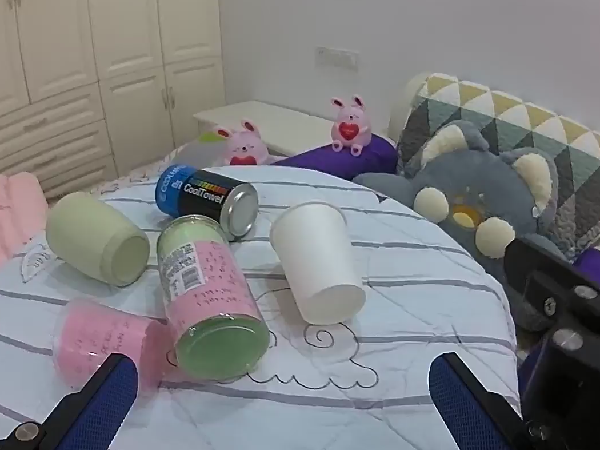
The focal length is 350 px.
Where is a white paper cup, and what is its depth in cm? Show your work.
Pixel: (309, 238)
Edge pixels: (300, 204), (333, 323)
Span in the image = √((333 - 300)² + (323 - 204)²) = 123 px
Actual span ≈ 10.2 cm
Depth = focal length · actual span / span in the image = 350 · 10.2 / 123 = 29.0 cm
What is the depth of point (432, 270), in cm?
32.5
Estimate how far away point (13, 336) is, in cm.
26.0
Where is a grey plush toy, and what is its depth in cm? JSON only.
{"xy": [487, 199], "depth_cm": 69.7}
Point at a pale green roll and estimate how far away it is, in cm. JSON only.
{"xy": [90, 235], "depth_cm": 29.4}
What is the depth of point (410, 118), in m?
0.941
